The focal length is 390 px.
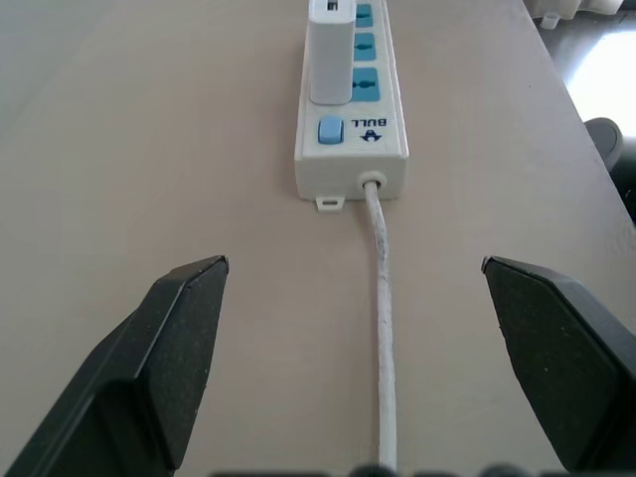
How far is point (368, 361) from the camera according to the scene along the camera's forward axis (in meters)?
0.17

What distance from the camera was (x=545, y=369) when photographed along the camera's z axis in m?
0.08

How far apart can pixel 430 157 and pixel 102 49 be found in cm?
28.7

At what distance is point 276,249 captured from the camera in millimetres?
203

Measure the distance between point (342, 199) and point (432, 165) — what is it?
0.06 m

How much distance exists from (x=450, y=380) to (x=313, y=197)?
113 mm

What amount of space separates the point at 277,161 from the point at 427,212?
93 mm

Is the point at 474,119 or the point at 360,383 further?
the point at 474,119

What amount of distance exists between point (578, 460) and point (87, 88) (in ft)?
1.16

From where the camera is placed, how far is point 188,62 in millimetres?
303

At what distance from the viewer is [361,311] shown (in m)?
0.18

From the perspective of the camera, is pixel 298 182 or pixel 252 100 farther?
pixel 252 100

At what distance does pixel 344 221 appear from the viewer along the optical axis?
0.21 meters

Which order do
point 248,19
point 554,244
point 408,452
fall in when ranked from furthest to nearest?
point 248,19, point 554,244, point 408,452

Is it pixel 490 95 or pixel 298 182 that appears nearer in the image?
pixel 298 182

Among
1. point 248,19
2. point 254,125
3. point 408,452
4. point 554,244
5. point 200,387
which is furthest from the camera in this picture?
point 248,19

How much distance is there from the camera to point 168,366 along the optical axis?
6.6 cm

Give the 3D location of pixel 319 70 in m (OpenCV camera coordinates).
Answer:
(0.001, -0.087, 0.197)

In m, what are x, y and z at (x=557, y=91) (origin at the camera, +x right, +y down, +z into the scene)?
(0.163, -0.101, 0.262)

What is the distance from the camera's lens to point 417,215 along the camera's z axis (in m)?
0.21

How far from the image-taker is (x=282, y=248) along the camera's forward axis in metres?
0.20

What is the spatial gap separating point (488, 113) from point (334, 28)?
127 millimetres

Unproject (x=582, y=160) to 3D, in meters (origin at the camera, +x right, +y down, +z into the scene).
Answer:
(0.157, -0.048, 0.229)
